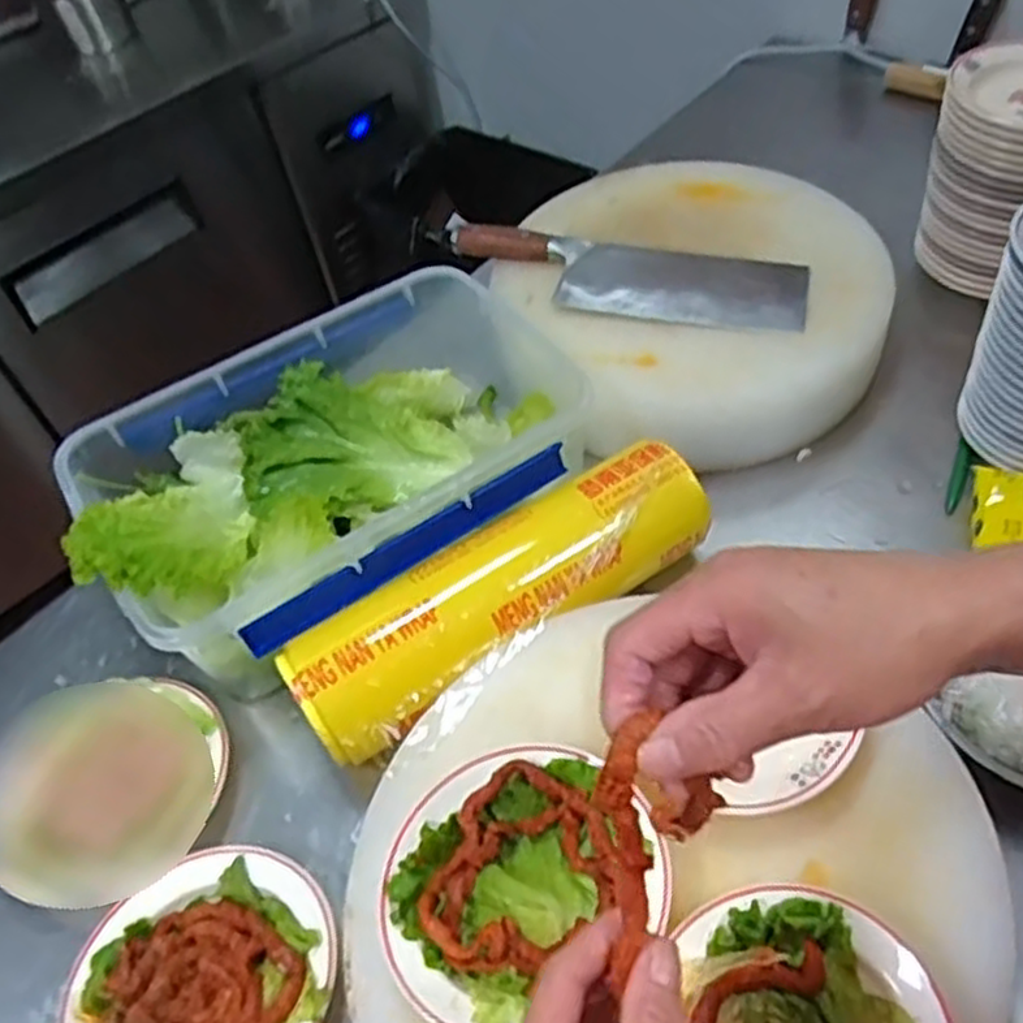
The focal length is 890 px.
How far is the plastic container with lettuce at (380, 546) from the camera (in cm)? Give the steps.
Edge pixels: (116, 601), (516, 310)
True span: about 41.1 cm
Span in the image = sqrt((516 - 116)^2 + (601 - 310)^2) = 495 px
Distance from the camera = focal length * true span / span in the image = 890 * 41.1 / 495 = 73.9 cm
